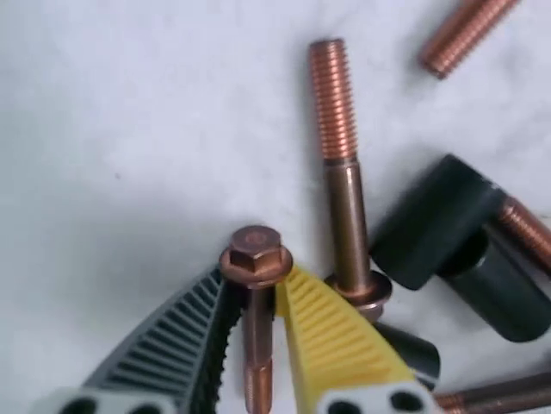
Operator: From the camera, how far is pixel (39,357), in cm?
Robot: 13.4
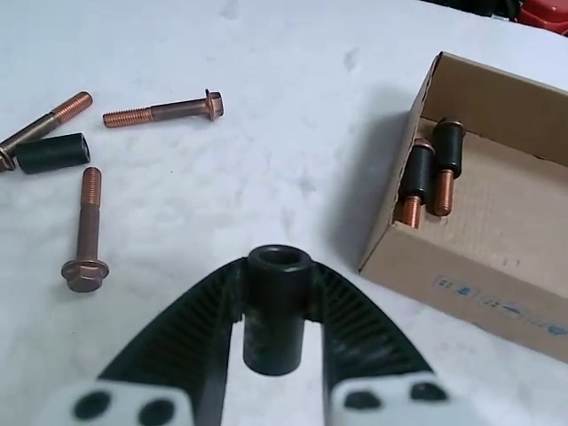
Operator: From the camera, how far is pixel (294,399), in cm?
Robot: 16.7
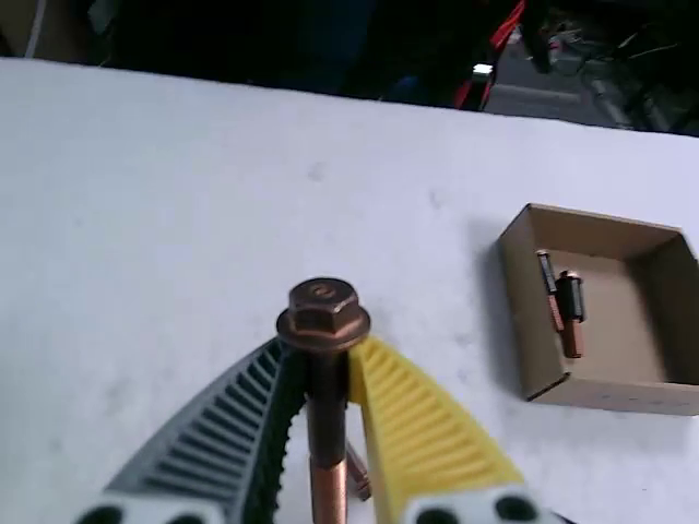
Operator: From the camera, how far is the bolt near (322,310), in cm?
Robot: 11.1
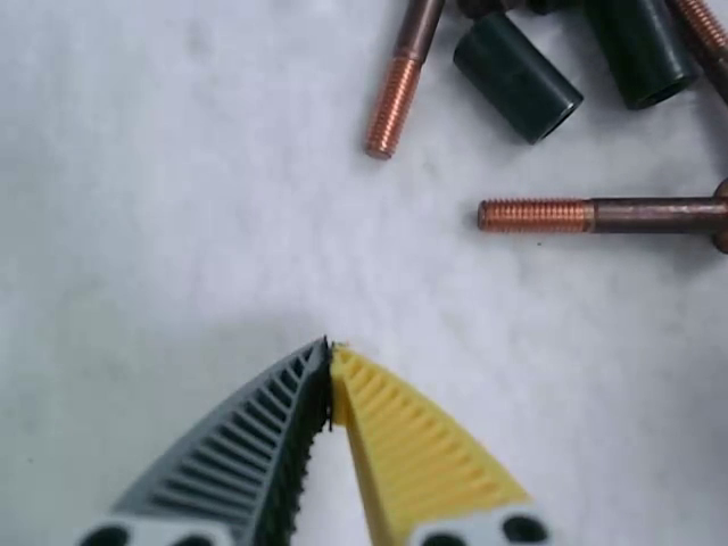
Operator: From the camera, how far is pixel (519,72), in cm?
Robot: 12.9
